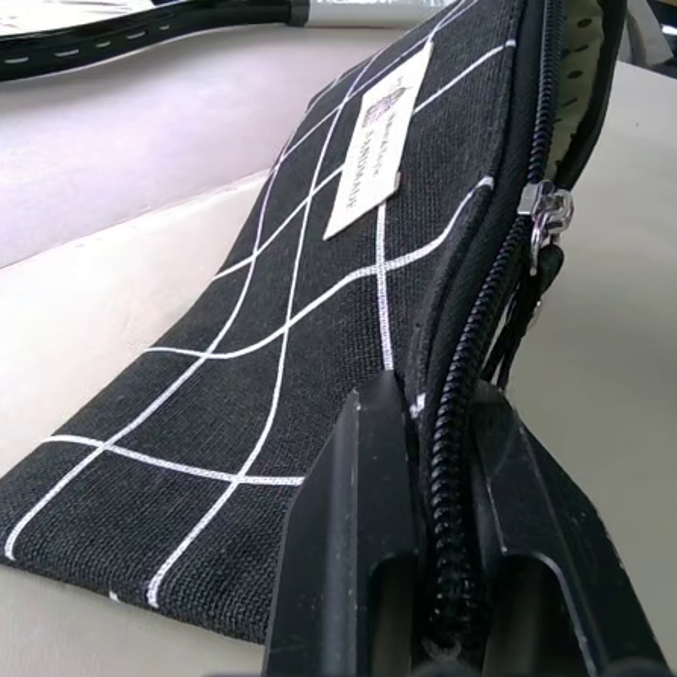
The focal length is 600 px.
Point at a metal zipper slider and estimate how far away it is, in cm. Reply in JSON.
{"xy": [549, 205], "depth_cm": 9.3}
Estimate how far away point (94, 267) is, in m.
0.187
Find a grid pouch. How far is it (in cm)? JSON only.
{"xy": [397, 249], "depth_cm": 12.0}
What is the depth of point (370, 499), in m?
0.064
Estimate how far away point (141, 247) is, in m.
0.199
